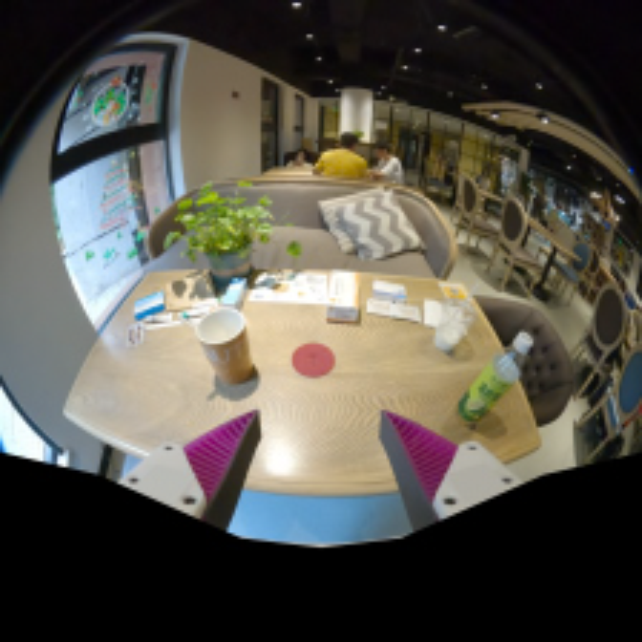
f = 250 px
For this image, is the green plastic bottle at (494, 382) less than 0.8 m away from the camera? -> yes
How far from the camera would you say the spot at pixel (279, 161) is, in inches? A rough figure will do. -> 156 in
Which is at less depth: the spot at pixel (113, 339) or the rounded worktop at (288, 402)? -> the rounded worktop at (288, 402)
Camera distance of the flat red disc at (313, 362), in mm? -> 512 mm
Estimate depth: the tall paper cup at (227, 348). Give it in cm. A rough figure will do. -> 38 cm
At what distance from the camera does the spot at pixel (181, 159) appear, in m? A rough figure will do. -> 1.37 m
